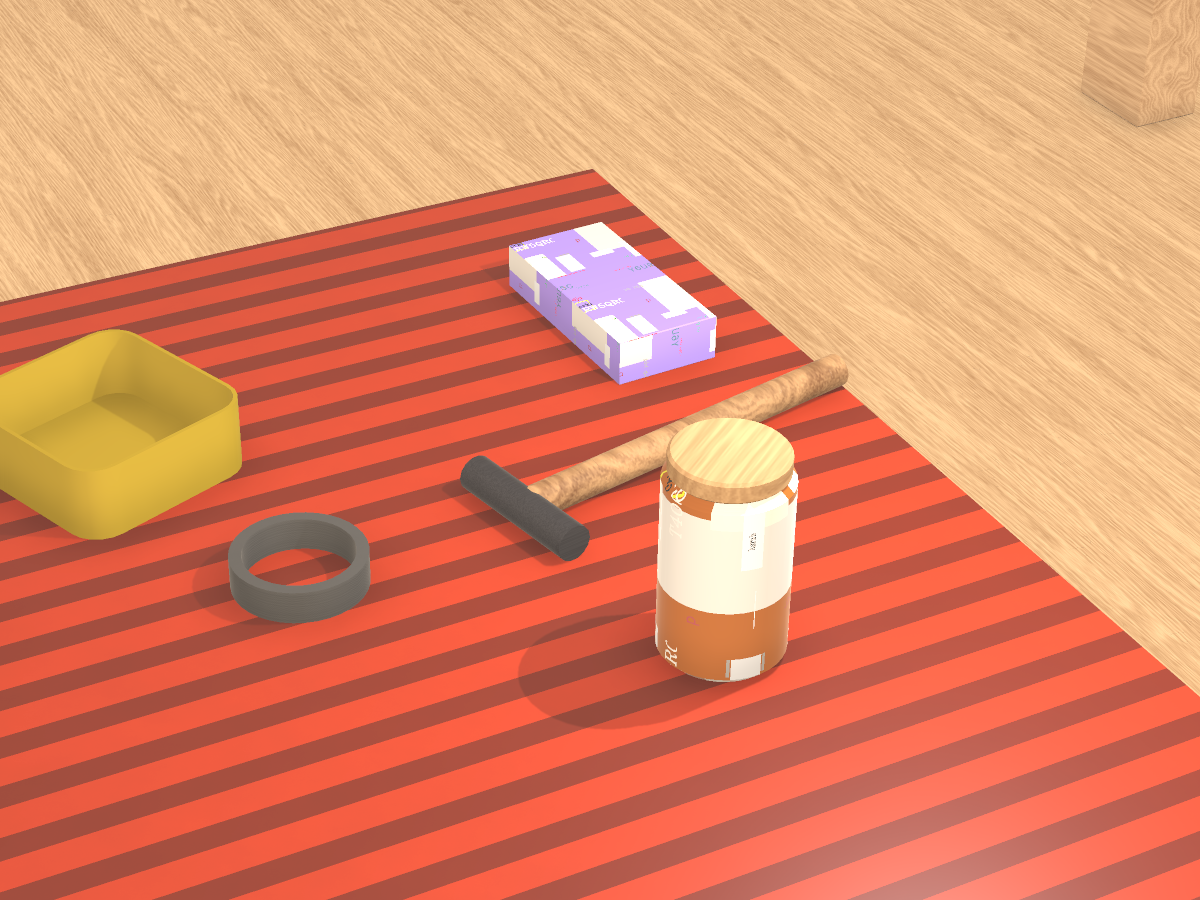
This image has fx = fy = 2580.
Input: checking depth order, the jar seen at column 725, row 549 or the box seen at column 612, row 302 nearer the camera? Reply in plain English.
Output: From the camera's viewpoint, the closer of the jar seen at column 725, row 549 and the box seen at column 612, row 302 is the jar.
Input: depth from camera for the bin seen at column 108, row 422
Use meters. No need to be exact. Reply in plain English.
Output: The bin seen at column 108, row 422 has a depth from the camera of 1.9 m.
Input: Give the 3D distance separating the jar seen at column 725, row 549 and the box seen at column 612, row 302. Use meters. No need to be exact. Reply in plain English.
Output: The estimated distance from the box seen at column 612, row 302 to the jar seen at column 725, row 549 is 0.4 m.
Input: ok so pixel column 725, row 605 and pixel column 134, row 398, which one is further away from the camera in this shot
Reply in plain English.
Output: When pixel column 725, row 605 and pixel column 134, row 398 are compared by camera distance, the farther is pixel column 134, row 398.
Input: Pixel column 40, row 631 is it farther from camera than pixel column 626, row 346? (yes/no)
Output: No.
